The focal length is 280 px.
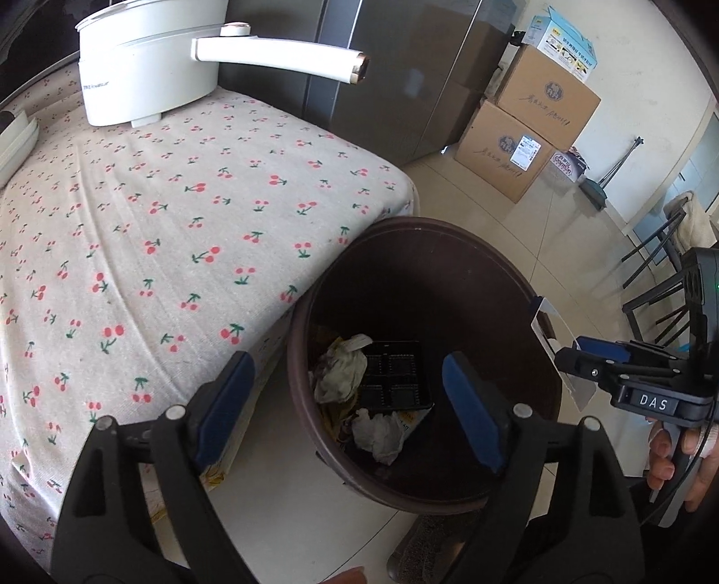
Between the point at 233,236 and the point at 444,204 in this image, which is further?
the point at 444,204

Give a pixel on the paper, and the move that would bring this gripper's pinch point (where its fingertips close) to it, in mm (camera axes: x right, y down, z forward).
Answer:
(341,373), offset (-7, 70, 178)

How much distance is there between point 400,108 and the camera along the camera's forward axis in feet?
1.674

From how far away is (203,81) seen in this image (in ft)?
0.846

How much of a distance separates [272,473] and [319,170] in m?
0.410

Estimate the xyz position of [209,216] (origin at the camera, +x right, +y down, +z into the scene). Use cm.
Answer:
(-9.5, -4.5, 16.9)

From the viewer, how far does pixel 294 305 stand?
0.566 ft

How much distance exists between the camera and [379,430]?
1.083 feet

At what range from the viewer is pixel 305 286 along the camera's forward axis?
0.533 ft

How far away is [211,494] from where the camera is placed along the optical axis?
286mm

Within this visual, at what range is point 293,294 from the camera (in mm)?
155

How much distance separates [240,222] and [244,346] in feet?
0.276

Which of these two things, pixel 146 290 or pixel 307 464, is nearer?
pixel 146 290

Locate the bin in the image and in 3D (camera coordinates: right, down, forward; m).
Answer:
(472, 269), at (0.139, -0.015, 0.286)

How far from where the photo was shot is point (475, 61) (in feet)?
1.862

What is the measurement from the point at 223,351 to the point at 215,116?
29.3cm

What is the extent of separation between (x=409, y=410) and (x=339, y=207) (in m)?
0.325

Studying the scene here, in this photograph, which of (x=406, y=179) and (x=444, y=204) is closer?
(x=406, y=179)

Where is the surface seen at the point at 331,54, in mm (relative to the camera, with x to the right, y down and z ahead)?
(-16, -219, 198)
